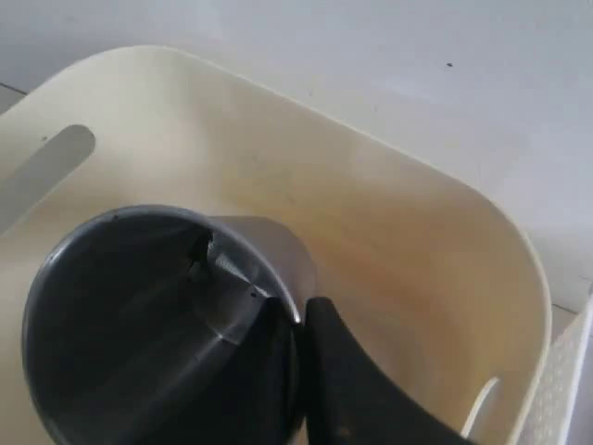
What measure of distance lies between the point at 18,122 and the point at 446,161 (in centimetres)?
19.8

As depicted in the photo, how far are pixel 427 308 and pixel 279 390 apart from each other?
207mm

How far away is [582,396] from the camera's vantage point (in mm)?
252

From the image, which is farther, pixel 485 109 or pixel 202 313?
pixel 485 109

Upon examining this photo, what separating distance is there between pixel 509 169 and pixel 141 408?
176mm

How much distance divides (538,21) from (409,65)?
0.05 metres

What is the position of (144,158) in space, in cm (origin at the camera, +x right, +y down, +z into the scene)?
(-8.4, -2.5, 25.6)

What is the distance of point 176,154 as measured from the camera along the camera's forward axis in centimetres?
26.2

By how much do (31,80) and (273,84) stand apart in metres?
0.28

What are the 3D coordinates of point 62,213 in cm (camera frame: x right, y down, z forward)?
(-12.1, 0.5, 24.1)

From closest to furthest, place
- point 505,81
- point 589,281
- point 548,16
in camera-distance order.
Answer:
point 548,16
point 505,81
point 589,281

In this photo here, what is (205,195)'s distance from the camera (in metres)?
0.30

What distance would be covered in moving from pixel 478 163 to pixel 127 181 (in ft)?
0.61

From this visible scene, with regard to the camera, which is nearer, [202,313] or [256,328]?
[256,328]

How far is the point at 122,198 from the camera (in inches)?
10.35

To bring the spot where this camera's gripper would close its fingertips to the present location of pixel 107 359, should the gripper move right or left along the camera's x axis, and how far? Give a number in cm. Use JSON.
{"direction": "left", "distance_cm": 5.5}

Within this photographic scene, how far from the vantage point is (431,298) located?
0.26 meters

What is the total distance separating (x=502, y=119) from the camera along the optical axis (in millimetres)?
187

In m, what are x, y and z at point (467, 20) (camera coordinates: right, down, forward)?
(0.060, -0.063, 0.160)

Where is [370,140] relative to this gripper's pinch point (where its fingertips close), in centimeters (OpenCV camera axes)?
(2.9, -6.0, 6.7)

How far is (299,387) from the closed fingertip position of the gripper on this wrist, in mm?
19

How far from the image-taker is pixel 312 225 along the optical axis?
277mm

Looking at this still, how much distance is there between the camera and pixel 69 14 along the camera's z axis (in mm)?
286

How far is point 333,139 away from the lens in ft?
0.66

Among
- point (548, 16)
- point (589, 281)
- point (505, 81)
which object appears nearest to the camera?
point (548, 16)

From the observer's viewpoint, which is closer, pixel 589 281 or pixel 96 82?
pixel 96 82

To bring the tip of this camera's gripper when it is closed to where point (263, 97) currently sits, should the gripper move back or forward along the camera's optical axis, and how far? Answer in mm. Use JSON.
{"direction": "forward", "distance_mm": 85}
